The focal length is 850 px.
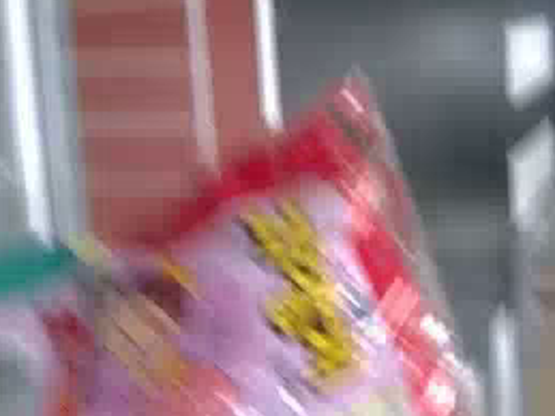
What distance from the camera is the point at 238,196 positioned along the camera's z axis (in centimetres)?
31.3

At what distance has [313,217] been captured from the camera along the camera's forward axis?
0.985 feet

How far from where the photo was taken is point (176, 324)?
287 millimetres

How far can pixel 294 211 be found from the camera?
302 millimetres

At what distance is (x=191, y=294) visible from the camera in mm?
290

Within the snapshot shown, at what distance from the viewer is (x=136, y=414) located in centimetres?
28.0

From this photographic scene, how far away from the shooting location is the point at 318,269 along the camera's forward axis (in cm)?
29.8

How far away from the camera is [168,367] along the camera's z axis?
0.928 feet

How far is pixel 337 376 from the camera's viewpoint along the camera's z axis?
29.6cm
